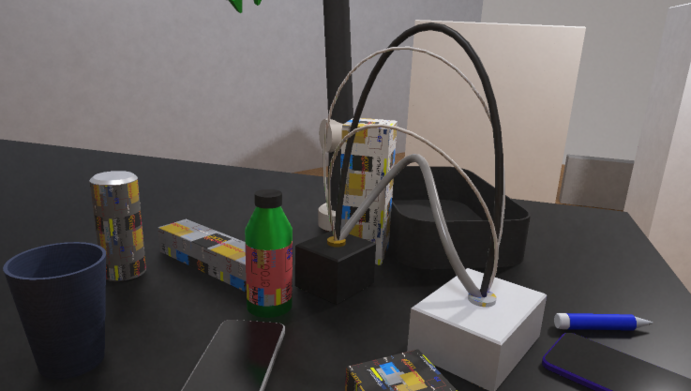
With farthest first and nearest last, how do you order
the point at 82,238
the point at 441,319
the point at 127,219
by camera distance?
the point at 82,238 > the point at 127,219 > the point at 441,319

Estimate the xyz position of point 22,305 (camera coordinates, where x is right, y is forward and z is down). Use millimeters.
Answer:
(-274, 437, 94)

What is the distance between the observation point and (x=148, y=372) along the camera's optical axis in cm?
47.9

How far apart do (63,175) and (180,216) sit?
383 millimetres

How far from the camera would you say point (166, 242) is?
0.720 metres

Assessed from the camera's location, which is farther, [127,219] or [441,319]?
[127,219]

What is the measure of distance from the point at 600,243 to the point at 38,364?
2.622 ft

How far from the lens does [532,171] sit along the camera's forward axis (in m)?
2.283

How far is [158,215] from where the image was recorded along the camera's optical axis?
882 millimetres

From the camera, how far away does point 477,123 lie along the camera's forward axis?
7.522ft

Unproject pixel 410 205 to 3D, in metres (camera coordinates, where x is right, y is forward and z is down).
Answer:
(0.126, 0.972, 0.020)

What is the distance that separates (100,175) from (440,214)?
16.24 inches

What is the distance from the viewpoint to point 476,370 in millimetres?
467

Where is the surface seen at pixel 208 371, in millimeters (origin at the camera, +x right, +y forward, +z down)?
(-127, 469, 164)

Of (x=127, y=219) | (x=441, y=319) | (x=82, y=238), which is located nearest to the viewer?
(x=441, y=319)

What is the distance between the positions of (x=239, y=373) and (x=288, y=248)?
0.148 metres

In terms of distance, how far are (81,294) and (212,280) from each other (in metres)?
0.221

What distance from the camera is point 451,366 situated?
1.590 ft

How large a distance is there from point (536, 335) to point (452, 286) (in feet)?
0.350

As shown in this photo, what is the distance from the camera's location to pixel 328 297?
2.007ft

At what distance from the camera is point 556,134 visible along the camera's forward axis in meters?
2.210
